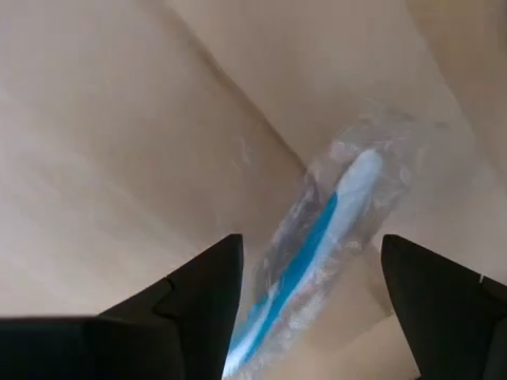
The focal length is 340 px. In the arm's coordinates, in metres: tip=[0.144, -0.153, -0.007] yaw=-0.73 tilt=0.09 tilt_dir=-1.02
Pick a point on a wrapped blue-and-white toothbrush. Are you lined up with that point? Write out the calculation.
Wrapped blue-and-white toothbrush: at (306, 259)
Going straight down, the gripper lands at: (315, 253)
Gap right in the picture: about -0.003 m
Gap up in the picture: about -0.001 m
Picture right, in the arm's axes = (cos(yaw), sin(yaw)) = (cos(-0.73), sin(-0.73)) = (0.745, -0.667)
Picture up, in the arm's axes = (-sin(yaw), cos(yaw)) = (0.667, 0.745)
Move = gap right * picture right + gap up * picture up = -0.003 * (0.745, -0.667) + (-0.001) * (0.667, 0.745) = (-0.003, 0.001) m
Goal = tip + move = (0.144, -0.153) + (-0.003, 0.001) = (0.141, -0.152) m
Length of the move = sqrt((-0.003)^2 + 0.001^2) = 0.003 m
Lined up (within 0.02 m)? 0.003 < 0.02, so yes
